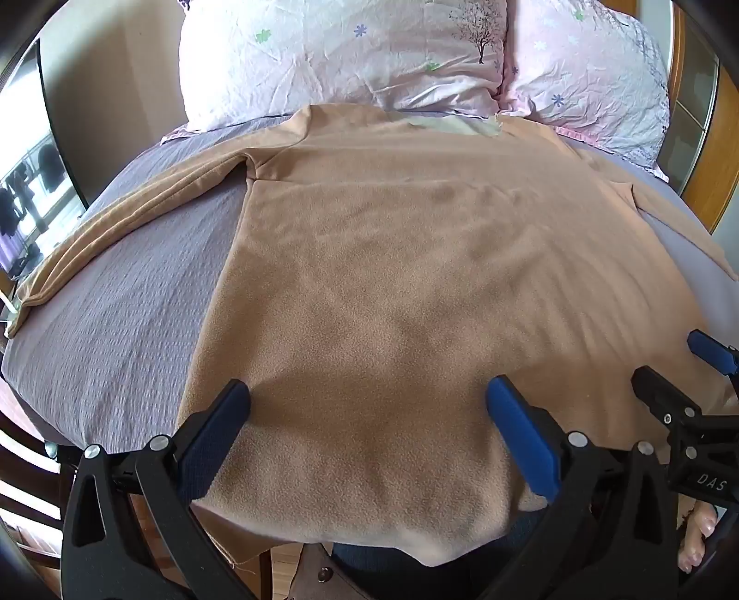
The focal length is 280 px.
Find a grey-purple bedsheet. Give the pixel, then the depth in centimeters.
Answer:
(129, 314), 13.8 centimeters

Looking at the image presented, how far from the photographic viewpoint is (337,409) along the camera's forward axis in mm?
108

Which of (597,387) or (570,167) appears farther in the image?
(570,167)

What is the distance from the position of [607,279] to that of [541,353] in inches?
3.97

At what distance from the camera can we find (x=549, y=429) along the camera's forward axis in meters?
0.068

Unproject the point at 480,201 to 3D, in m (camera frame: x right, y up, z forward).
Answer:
(0.088, 0.075, 0.197)

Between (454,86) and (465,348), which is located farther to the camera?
(454,86)

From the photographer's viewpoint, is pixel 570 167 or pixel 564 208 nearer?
pixel 564 208

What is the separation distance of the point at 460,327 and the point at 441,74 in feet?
1.293

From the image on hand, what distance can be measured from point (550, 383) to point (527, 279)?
0.065m

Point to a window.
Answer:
(27, 198)

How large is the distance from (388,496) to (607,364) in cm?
13.3

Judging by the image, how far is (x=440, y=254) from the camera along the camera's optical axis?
6.31 inches

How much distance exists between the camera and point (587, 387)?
0.351 ft

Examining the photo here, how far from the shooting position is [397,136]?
27.7cm

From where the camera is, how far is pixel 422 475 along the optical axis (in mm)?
91

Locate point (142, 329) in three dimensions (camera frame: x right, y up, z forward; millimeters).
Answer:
(-134, -18, 132)

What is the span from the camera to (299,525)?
0.080 m

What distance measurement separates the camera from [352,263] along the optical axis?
157mm
